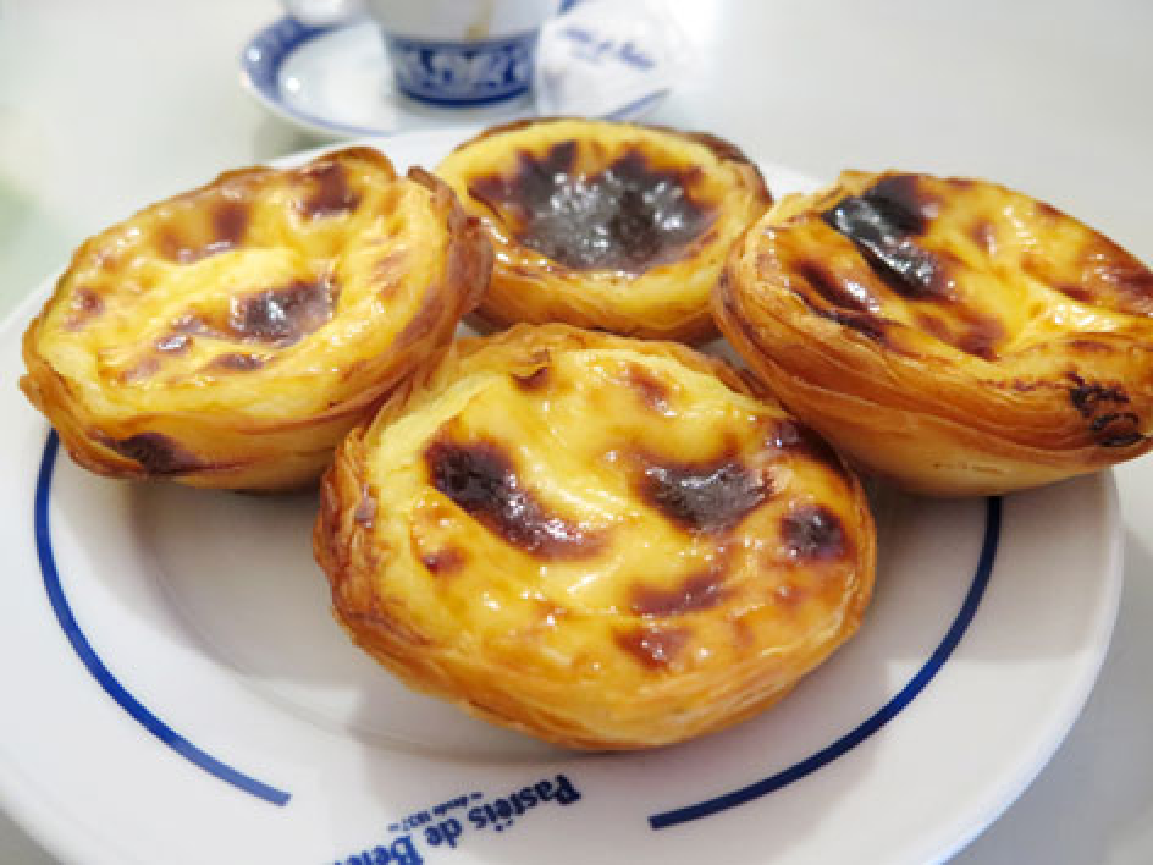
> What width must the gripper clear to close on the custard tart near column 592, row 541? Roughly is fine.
0.09m
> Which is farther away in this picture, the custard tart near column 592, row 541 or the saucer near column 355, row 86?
the saucer
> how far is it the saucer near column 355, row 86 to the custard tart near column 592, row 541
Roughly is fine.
0.21m
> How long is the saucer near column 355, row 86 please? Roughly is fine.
0.11m
